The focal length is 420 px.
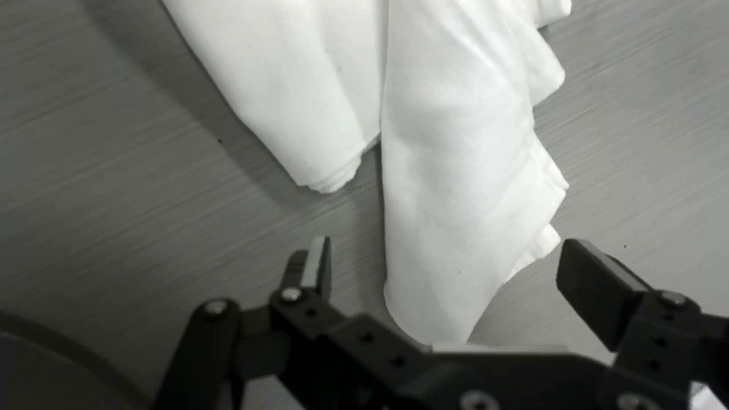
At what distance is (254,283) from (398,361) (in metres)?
0.172

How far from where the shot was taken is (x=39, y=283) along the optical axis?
210 millimetres

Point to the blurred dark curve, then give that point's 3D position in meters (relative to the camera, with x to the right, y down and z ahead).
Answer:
(68, 344), at (-0.156, 0.073, 0.220)

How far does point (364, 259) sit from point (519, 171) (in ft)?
0.347

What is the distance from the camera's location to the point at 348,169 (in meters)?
0.222

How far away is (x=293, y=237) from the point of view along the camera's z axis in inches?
9.49

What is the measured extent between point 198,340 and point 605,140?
0.292 metres

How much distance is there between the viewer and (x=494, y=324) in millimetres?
308

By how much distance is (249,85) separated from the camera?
0.642 ft

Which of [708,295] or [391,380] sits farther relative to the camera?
[708,295]

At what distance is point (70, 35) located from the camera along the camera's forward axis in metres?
0.190

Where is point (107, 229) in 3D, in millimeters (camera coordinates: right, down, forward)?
(-132, 12, 213)

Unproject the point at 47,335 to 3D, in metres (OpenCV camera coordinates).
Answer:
(-0.165, 0.067, 0.217)

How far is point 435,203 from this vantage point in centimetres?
23.2

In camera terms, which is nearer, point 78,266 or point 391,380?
point 391,380

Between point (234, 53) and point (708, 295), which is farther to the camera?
point (708, 295)

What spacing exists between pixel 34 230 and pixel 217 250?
85mm

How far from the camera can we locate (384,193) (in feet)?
0.798
